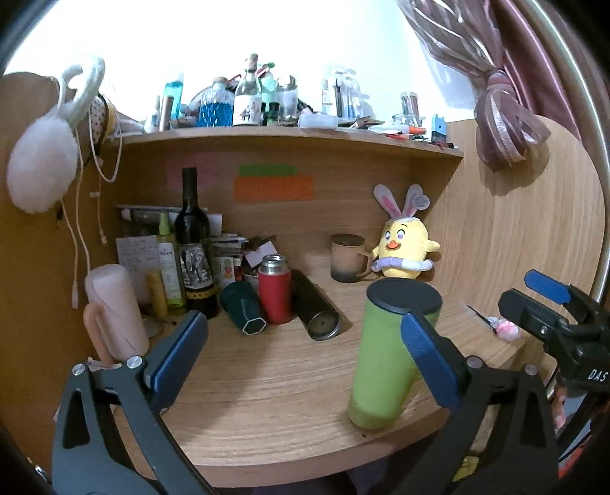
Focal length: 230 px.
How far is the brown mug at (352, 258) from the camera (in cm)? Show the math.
Real size ≈ 10.6 cm
Opposite edges: (330, 258), (370, 258)
Apparent size = 370 − 330 = 40 px
Depth = focal length × real size ÷ apparent size = 230 × 10.6 ÷ 40 = 61.0 cm
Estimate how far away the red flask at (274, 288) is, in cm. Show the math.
Real size ≈ 6.0 cm
Opposite edges: (258, 290), (291, 287)
Apparent size = √((291 − 258)² + (290 − 287)²) = 33 px
Depth = focal length × real size ÷ apparent size = 230 × 6.0 ÷ 33 = 41.8 cm
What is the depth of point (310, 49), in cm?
49.8
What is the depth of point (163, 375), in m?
0.061
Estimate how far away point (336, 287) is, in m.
0.597
